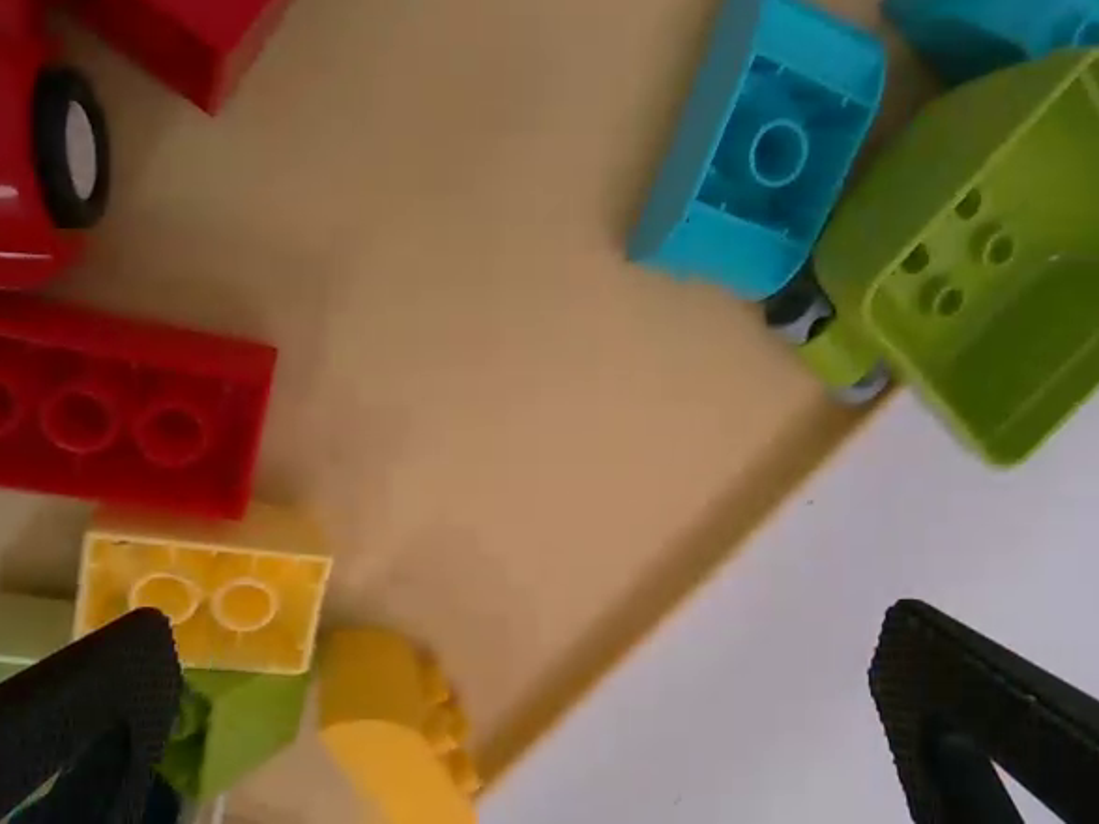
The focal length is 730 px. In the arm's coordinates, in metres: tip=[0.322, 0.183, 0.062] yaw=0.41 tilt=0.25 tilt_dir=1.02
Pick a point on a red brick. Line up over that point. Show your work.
Red brick: at (79, 411)
Where the gripper would land: (451, 413)
Offset right in the image ≈ -0.074 m
Offset up in the image ≈ 0.015 m
Image right, in the arm's axes = (cos(yaw), sin(yaw)) = (cos(0.41), sin(0.41)) = (0.917, 0.399)
Image up, in the arm's axes = (-sin(yaw), cos(yaw)) = (-0.399, 0.917)
Move = offset right × image right + offset up × image up = -0.074 × (0.917, 0.399) + 0.015 × (-0.399, 0.917) = (-0.074, -0.016) m
Target = tip + move = (0.322, 0.183) + (-0.074, -0.016) = (0.248, 0.167) m
Length of the move = √((-0.074)² + (-0.016)²) = 0.076 m
Lined up to begin with (within 0.02 m)? 0.076 ≥ 0.02, so no
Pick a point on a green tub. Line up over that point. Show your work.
Green tub: at (1017, 261)
Where the gripper would land: (451, 413)
Offset right in the image ≈ 0.130 m
Offset up in the image ≈ 0.036 m
Image right, in the arm's axes = (cos(yaw), sin(yaw)) = (cos(0.41), sin(0.41)) = (0.917, 0.399)
Image up, in the arm's axes = (-sin(yaw), cos(yaw)) = (-0.399, 0.917)
Move = offset right × image right + offset up × image up = 0.130 × (0.917, 0.399) + 0.036 × (-0.399, 0.917) = (0.105, 0.085) m
Target = tip + move = (0.322, 0.183) + (0.105, 0.085) = (0.427, 0.268) m
Length of the move = √(0.105² + 0.085²) = 0.135 m
Lined up to begin with (within 0.02 m)? 0.135 ≥ 0.02, so no
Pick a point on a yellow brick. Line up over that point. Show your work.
Yellow brick: at (201, 590)
Where the gripper would land: (451, 413)
Offset right in the image ≈ -0.058 m
Offset up in the image ≈ -0.029 m
Image right, in the arm's axes = (cos(yaw), sin(yaw)) = (cos(0.41), sin(0.41)) = (0.917, 0.399)
Image up, in the arm's axes = (-sin(yaw), cos(yaw)) = (-0.399, 0.917)
Move = offset right × image right + offset up × image up = -0.058 × (0.917, 0.399) + (-0.029) × (-0.399, 0.917) = (-0.042, -0.050) m
Target = tip + move = (0.322, 0.183) + (-0.042, -0.050) = (0.280, 0.133) m
Length of the move = √((-0.042)² + (-0.050)²) = 0.065 m
Lined up to begin with (within 0.02 m)? 0.065 ≥ 0.02, so no
